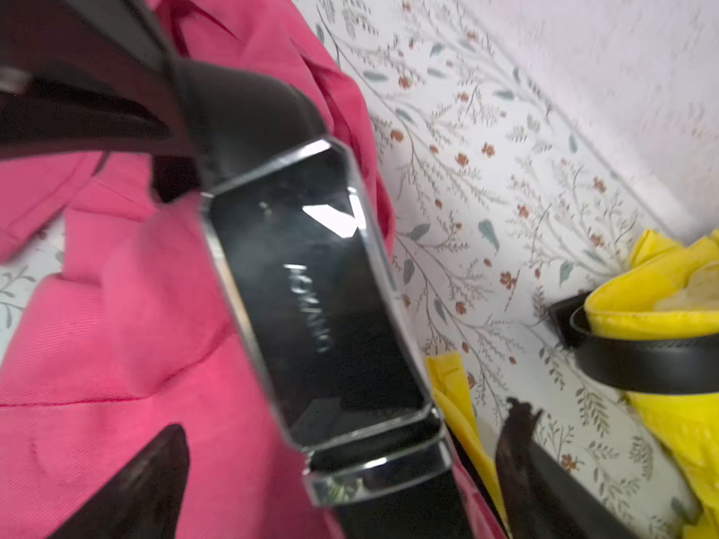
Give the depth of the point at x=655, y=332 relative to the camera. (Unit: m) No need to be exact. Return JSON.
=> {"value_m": 0.27}
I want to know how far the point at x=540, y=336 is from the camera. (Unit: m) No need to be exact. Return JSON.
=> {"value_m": 0.33}
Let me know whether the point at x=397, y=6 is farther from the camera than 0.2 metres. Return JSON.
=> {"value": true}
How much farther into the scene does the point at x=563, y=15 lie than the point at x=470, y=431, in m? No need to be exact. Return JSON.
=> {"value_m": 0.18}
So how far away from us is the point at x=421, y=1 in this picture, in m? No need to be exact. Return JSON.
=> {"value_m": 0.46}
